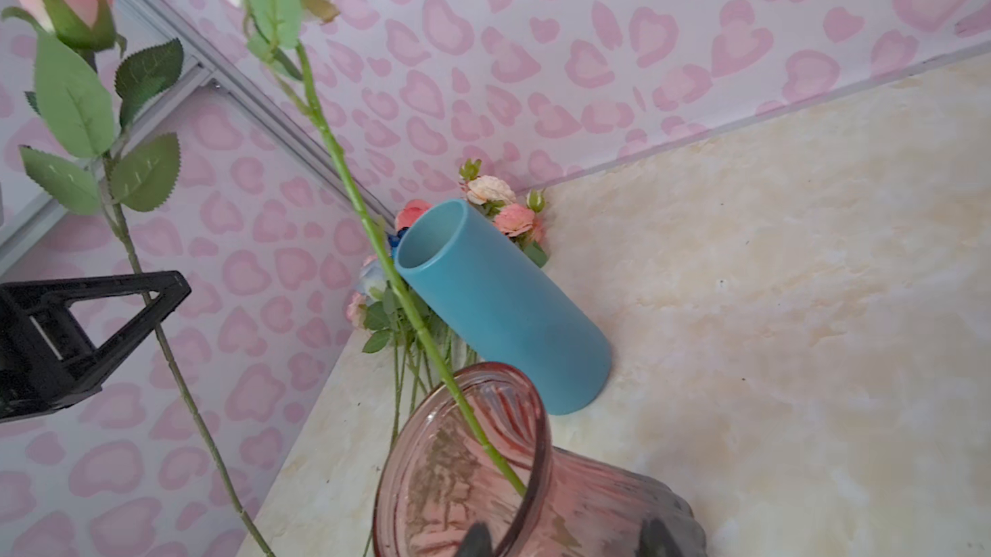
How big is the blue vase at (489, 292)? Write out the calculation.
Actual size ≈ 21.8 cm
Endpoints: (416, 222), (596, 395)
Size in pixels = √((596 − 416)² + (395 − 222)²) = 250 px
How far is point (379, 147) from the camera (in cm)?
80.2
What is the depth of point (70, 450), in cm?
57.5
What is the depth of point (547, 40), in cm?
56.8
